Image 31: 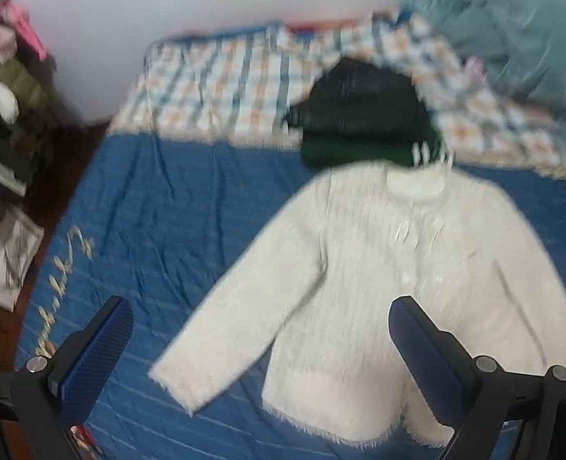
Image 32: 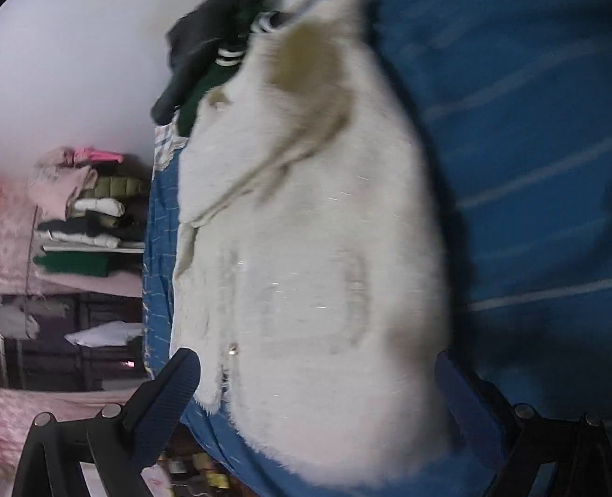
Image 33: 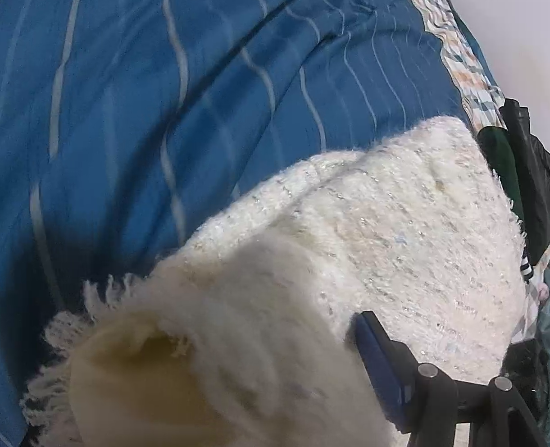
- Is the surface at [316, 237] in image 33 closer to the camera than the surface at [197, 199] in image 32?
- Yes.
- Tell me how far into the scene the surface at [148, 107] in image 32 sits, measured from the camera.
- 127.6 cm.
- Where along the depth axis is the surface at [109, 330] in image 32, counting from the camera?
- 163.9 cm.
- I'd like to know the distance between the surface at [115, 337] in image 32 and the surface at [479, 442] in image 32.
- 223.1 cm.
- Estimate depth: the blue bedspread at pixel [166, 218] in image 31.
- 63.7 cm.
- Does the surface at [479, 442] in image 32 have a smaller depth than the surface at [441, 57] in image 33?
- Yes.
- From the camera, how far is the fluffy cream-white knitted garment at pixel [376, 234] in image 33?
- 12.7 cm.
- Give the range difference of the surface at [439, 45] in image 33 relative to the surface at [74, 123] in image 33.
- 29.9 cm.
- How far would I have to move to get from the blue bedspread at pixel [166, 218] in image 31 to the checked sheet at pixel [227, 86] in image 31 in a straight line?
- 45.5 cm.
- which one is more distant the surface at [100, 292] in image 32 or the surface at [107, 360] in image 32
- The surface at [107, 360] in image 32.
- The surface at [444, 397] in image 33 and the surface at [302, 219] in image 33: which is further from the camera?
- The surface at [302, 219] in image 33.
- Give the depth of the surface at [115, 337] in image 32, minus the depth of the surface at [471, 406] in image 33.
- 160.3 cm.
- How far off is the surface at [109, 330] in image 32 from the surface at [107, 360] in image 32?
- 75.3 cm.
